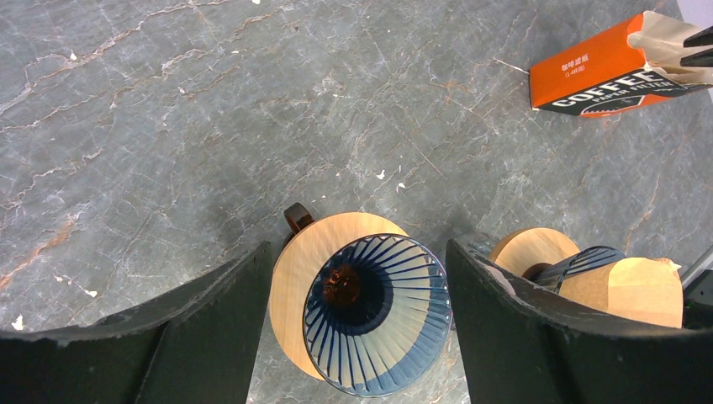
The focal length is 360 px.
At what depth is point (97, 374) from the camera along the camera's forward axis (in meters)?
0.051

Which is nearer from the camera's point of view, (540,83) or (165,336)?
(165,336)

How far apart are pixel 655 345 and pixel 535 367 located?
33 mm

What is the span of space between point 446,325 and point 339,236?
91 millimetres

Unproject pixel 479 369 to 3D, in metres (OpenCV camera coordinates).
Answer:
(0.035, 0.049, 0.107)

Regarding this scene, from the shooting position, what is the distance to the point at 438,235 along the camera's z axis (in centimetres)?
39.5

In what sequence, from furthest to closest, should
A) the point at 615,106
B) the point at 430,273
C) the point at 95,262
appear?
the point at 615,106
the point at 95,262
the point at 430,273

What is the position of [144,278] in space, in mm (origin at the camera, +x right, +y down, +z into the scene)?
(-178, 61, 294)

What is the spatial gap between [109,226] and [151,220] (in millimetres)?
30

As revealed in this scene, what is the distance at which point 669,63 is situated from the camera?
0.341 meters

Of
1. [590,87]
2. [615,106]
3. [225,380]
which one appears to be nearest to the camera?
[225,380]

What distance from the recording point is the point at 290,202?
340 mm

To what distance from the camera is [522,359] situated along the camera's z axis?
0.078m

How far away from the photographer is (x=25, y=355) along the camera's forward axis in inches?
1.69

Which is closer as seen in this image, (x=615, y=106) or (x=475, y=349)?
(x=475, y=349)

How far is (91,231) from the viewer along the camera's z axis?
11.13 inches

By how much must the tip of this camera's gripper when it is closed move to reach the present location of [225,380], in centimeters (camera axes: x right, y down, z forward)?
(-3.5, 2.9, -5.2)

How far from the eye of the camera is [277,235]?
1.094 feet

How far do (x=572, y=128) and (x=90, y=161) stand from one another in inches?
20.96

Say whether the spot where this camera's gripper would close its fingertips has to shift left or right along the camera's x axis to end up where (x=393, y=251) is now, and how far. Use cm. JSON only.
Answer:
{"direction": "right", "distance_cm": 2.3}

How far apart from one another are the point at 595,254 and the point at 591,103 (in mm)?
262

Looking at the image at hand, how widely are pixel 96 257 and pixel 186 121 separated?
0.425 feet

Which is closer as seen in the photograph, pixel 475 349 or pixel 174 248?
pixel 475 349

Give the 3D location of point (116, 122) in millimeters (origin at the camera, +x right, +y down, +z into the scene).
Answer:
(-199, -65, 292)

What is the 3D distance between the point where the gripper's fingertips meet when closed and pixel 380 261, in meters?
0.111

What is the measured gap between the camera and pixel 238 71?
1.077ft

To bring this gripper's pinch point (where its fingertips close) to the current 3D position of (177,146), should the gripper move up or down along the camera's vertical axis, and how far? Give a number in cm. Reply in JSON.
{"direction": "up", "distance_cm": 6.6}
